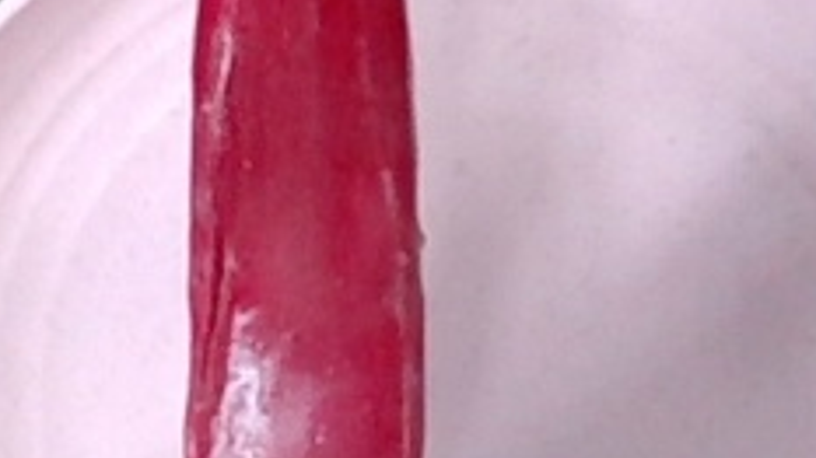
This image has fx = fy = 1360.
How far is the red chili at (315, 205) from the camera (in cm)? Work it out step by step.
True span ≈ 2.1 cm
Opposite edges: (194, 202), (415, 208)
Apparent span = √((415 - 194)² + (208 - 202)²) = 221 px
Depth = focal length · true span / apparent span = 1360 · 2.1 / 221 = 12.9 cm
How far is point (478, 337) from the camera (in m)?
0.222
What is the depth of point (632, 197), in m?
0.216
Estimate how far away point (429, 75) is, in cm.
21.5
